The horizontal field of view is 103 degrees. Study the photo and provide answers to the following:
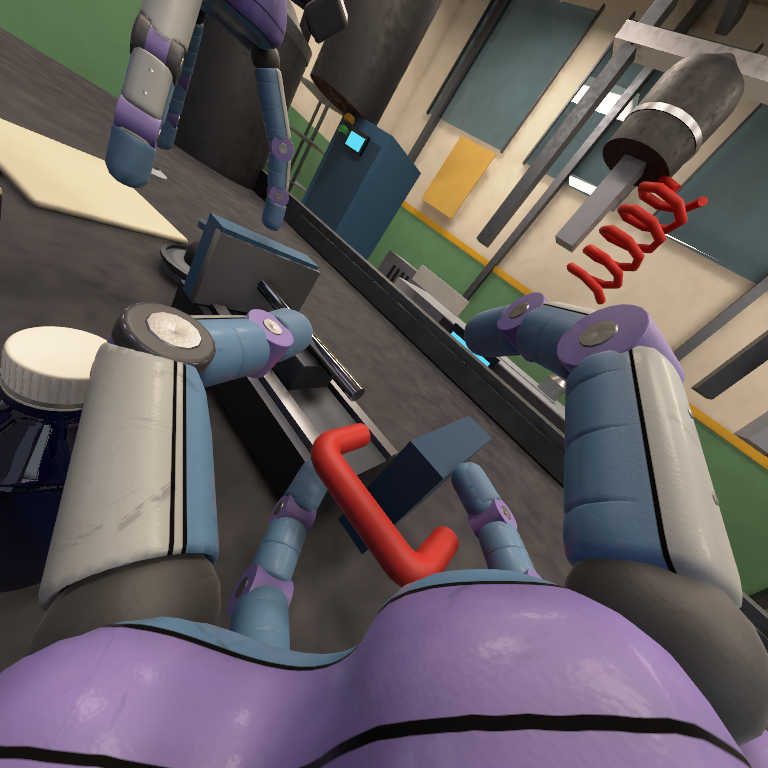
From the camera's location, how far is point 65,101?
2.539 feet

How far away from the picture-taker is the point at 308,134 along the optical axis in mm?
4605

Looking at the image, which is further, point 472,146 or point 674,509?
point 472,146

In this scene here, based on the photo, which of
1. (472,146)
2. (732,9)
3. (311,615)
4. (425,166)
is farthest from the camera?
(425,166)

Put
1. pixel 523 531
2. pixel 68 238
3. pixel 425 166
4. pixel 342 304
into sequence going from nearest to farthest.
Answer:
pixel 68 238, pixel 523 531, pixel 342 304, pixel 425 166

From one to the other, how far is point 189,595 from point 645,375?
9.3 centimetres

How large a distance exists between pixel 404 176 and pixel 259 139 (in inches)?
65.96

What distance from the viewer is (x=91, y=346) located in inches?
4.90

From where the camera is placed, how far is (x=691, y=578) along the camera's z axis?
0.139 ft

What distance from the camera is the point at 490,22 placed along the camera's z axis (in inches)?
172.50

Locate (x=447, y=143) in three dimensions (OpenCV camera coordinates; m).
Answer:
(1.034, -3.918, 4.900)

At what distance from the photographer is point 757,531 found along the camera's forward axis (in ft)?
10.594

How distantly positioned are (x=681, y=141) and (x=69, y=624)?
318.4 cm

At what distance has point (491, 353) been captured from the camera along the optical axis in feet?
0.446

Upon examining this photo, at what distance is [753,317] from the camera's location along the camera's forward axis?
10.539 feet

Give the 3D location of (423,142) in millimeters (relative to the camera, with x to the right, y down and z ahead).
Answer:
(663, -4056, 5052)

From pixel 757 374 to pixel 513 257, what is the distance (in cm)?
298.8

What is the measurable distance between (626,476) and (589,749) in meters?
0.045

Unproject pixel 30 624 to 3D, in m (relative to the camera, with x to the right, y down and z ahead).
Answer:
(-0.169, 0.115, 0.144)

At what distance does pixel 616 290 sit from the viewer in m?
3.815

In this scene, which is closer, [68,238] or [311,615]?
[311,615]

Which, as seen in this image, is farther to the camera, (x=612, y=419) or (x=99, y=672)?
(x=612, y=419)

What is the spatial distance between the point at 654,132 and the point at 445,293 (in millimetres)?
1638
